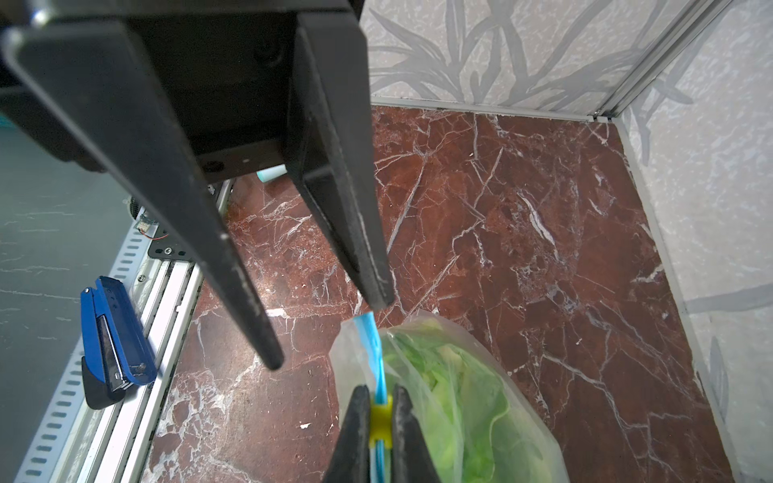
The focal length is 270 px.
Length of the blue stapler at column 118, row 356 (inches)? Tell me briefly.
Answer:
Probably 5.8 inches.
